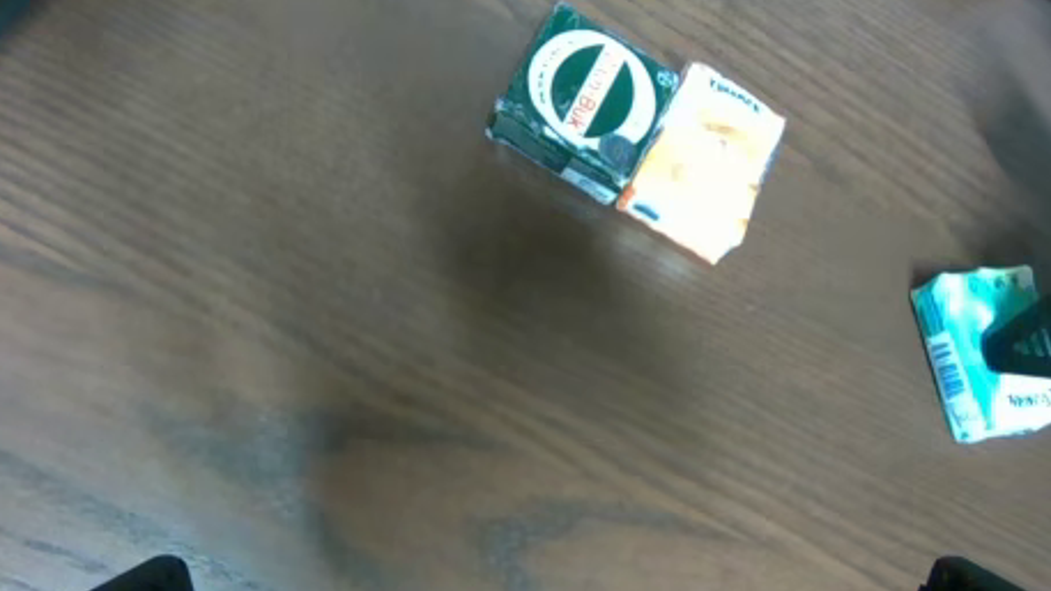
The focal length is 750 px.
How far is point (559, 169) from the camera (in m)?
0.313
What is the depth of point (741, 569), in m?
0.305
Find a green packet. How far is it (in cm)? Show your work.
Position in the image: (582, 104)
Edges: (520, 66), (649, 142)
Size in the image = sqrt((649 - 520)**2 + (142 - 66)**2) = 150 px
Physical size ~ 6.1 cm
Depth = focal length * physical size / size in the image = 750 * 6.1 / 150 = 30.5 cm
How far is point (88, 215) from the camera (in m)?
0.263
